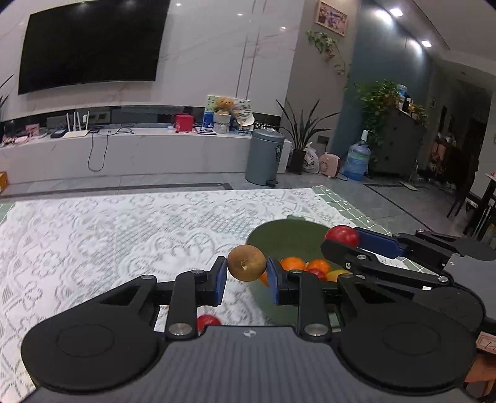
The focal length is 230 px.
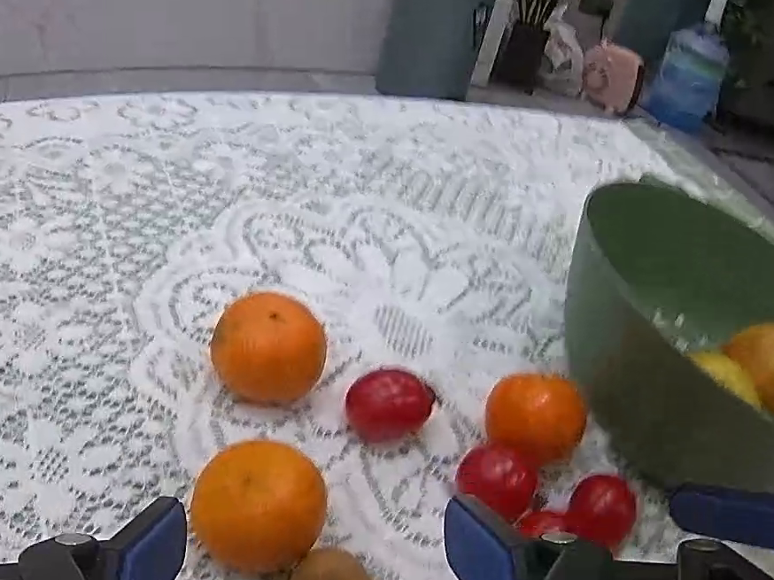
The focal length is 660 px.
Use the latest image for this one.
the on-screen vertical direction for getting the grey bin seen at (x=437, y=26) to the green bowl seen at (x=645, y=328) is down
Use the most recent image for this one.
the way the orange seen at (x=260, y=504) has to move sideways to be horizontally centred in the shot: right.
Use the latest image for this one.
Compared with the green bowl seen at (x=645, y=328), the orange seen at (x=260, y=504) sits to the left in the photo.
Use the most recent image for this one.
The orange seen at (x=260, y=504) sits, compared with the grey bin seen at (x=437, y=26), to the left in the photo.
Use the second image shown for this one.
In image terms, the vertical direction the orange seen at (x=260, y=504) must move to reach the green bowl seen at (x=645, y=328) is up.
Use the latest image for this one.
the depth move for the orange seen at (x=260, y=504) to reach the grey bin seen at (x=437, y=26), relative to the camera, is farther
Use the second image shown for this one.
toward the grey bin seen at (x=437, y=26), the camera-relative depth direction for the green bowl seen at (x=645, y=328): farther
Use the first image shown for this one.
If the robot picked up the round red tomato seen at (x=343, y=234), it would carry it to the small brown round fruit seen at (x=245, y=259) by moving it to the left in the frame.
